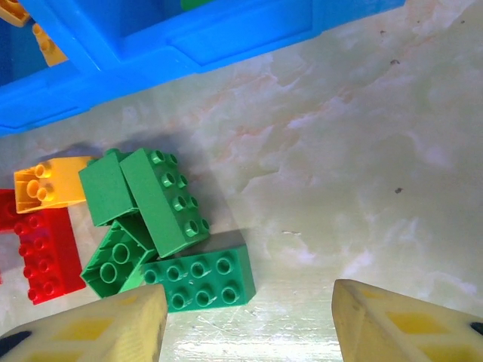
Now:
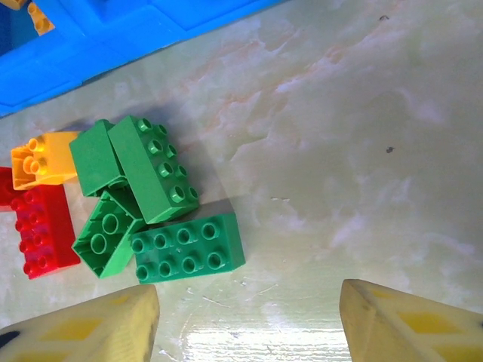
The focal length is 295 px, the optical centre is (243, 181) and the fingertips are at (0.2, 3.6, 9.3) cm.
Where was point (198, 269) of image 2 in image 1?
[211, 301]
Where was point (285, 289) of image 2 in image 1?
[295, 320]
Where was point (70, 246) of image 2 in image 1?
[79, 274]
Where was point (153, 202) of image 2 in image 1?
[167, 235]
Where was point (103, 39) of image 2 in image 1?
[118, 73]
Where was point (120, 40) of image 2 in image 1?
[135, 74]
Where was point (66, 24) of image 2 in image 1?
[81, 59]
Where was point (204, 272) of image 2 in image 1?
[218, 305]
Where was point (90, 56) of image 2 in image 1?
[103, 87]
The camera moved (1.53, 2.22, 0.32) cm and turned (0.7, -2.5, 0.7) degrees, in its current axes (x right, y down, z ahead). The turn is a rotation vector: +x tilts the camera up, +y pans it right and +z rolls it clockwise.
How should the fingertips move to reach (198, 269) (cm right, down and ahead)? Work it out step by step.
In image 1: (211, 301)
Lens distortion: small
Without the rotation = (211, 301) rotated by (-0.7, 2.5, -0.7) degrees = (225, 305)
Disparity in y = 305 - 269 = 36 px
Pixels from centre = 305 - 181 = 124 px
Depth = (focal length * move down - pixels from centre * move ahead) / disparity = (295 * 2.22 - 124 * 0.32) / 36 = (654.9 - 39.68) / 36 = 615.22 / 36 = 17.1 cm
Right of the camera = (x - centre x) * depth / focal length = (198 - 243) * 17.1 / 295 = -2.6 cm
Down from the camera = (y - centre y) * depth / focal length = (269 - 181) * 17.1 / 295 = 5.1 cm
From the fingertips = (right, down, depth) - fingertips = (-2.6, 5.1, 17.1) - (0.2, 3.6, 9.3) = (-2.8, 1.5, 7.8) cm
Between the fingers? no
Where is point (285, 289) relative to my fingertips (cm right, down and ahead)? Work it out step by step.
In image 1: (295, 320)
Lens distortion: small
Without the rotation = (295, 320) rotated by (-0.7, 2.5, -0.7) degrees = (310, 325)
Disparity in y = 325 - 289 = 36 px
Pixels from centre = 325 - 181 = 144 px
Depth = (focal length * move down - pixels from centre * move ahead) / disparity = (295 * 2.22 - 144 * 0.32) / 36 = (654.9 - 46.08) / 36 = 608.82 / 36 = 16.9 cm
Right of the camera = (x - centre x) * depth / focal length = (285 - 243) * 16.9 / 295 = 2.4 cm
Down from the camera = (y - centre y) * depth / focal length = (289 - 181) * 16.9 / 295 = 6.2 cm
From the fingertips = (right, down, depth) - fingertips = (2.4, 6.2, 16.9) - (0.2, 3.6, 9.3) = (2.2, 2.6, 7.6) cm
Between the fingers? no
